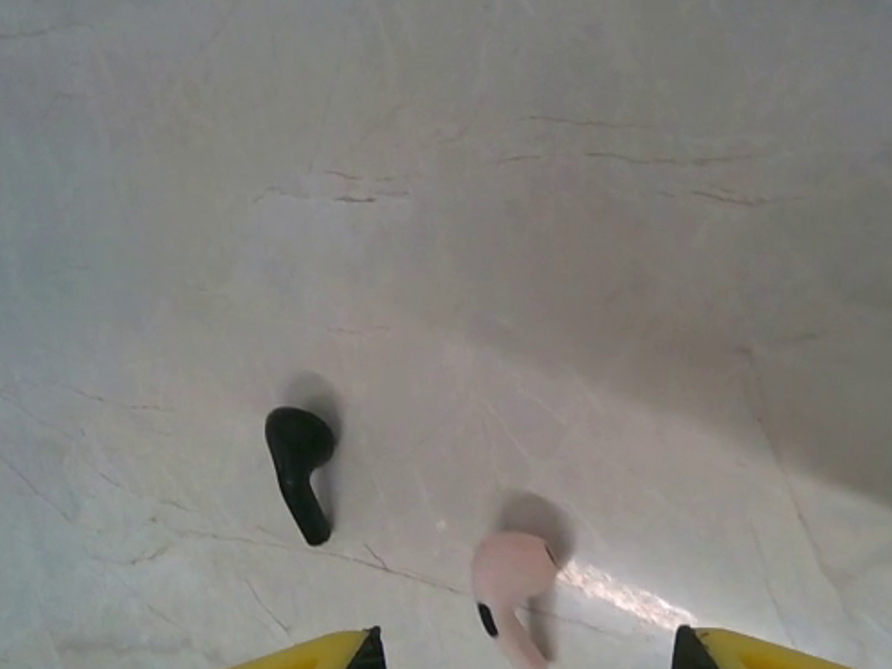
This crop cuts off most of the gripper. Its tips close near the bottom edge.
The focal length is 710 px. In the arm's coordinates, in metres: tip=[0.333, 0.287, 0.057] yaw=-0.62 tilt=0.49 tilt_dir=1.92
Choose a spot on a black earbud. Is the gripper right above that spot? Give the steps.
Black earbud: at (300, 471)
Spot straight below the gripper: (622, 542)
Error right in the picture ~ -0.068 m
Error up in the picture ~ 0.009 m
Picture right, in the arm's axes = (cos(yaw), sin(yaw)) = (cos(-0.62), sin(-0.62)) = (0.814, -0.581)
Picture up, in the arm's axes = (-sin(yaw), cos(yaw)) = (0.581, 0.814)
Move = error right * picture right + error up * picture up = -0.068 * (0.814, -0.581) + 0.009 * (0.581, 0.814) = (-0.050, 0.047) m
Target = tip + move = (0.333, 0.287) + (-0.050, 0.047) = (0.283, 0.334) m
Length of the move = sqrt((-0.050)**2 + 0.047**2) = 0.069 m
Lined up (within 0.02 m)? 0.069 >= 0.02, so no
